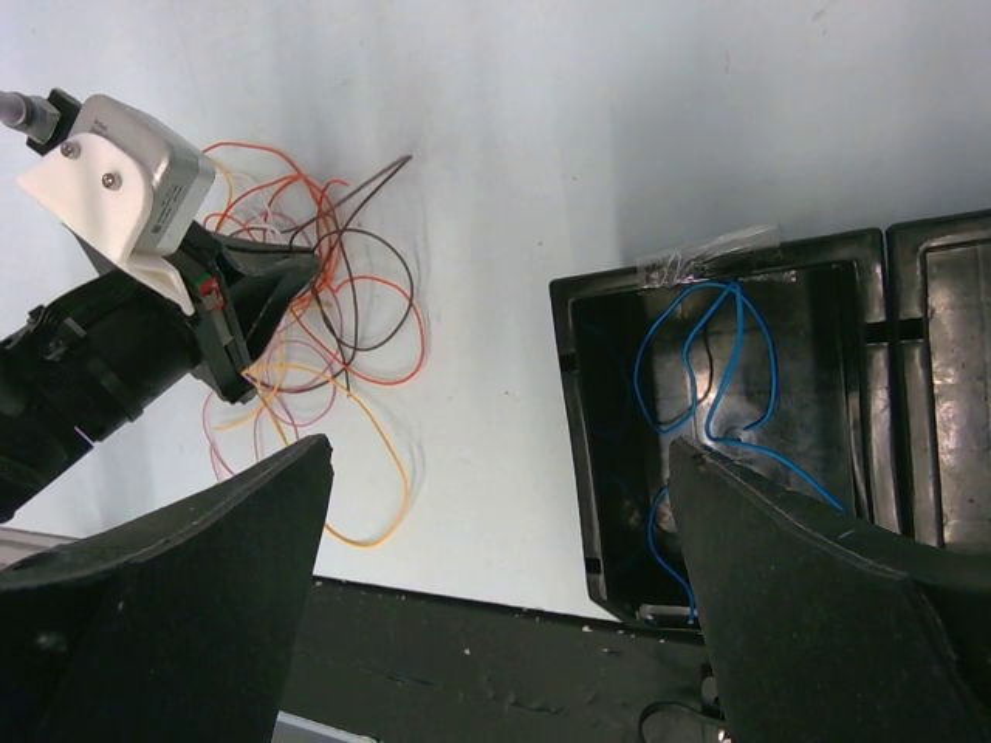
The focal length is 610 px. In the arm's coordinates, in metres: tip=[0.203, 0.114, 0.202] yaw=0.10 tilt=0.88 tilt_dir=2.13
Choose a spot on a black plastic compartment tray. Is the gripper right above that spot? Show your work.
Black plastic compartment tray: at (816, 290)
Spot straight below the gripper: (671, 368)
Offset right in the image ≈ 0.065 m
Offset up in the image ≈ 0.039 m
Image right, in the arm's axes = (cos(yaw), sin(yaw)) = (cos(0.10), sin(0.10)) = (0.995, 0.100)
Image up, in the arm's axes = (-sin(yaw), cos(yaw)) = (-0.100, 0.995)
Move = offset right × image right + offset up × image up = 0.065 × (0.995, 0.100) + 0.039 × (-0.100, 0.995) = (0.061, 0.045) m
Goal = tip + move = (0.203, 0.114) + (0.061, 0.045) = (0.264, 0.159) m
Length of the move = √(0.061² + 0.045²) = 0.076 m
Lined up (within 0.02 m)? 0.076 ≥ 0.02, so no
